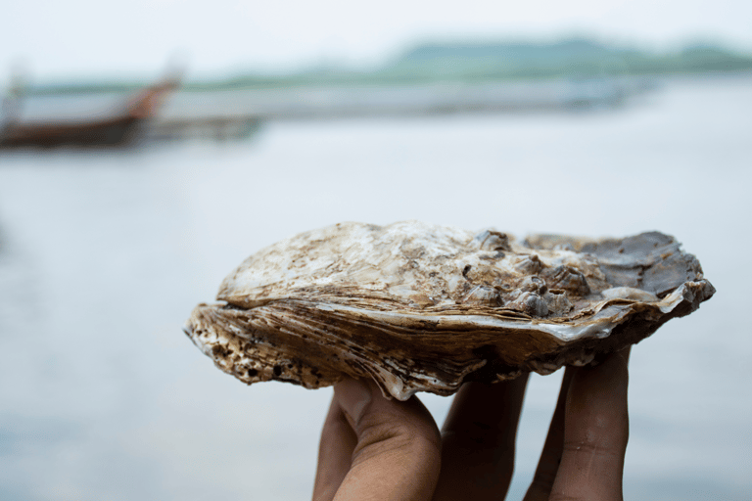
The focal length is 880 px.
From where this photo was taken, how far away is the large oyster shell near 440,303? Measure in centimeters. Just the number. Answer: 21.3
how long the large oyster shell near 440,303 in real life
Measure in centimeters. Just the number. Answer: 13.3
